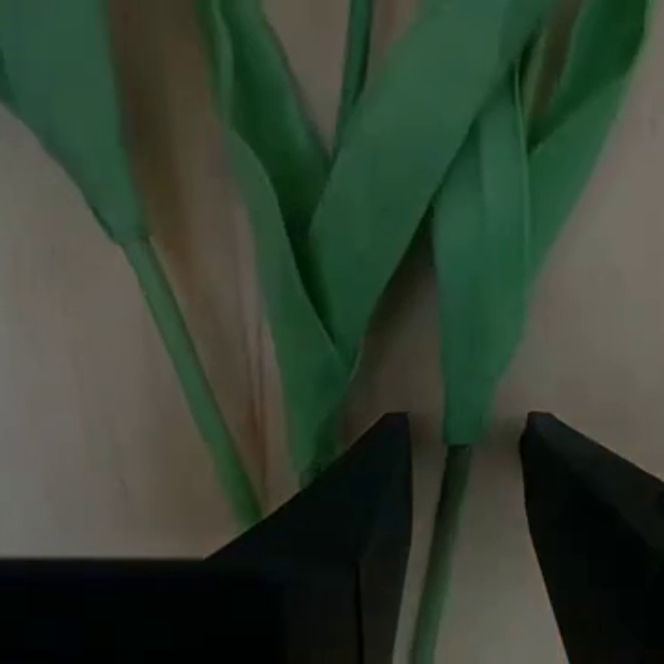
> How deep is the stem at (141, 251) relative to the fingertips, in the gripper's pointing direction, in cm?
1.5 centimetres
> Which way is the stem at (141, 251) from the gripper, left or right?
Left
> Vertically, in the gripper's view, how far is the stem at (141, 251) from the jaws' center line, in cm?
3.1 centimetres up
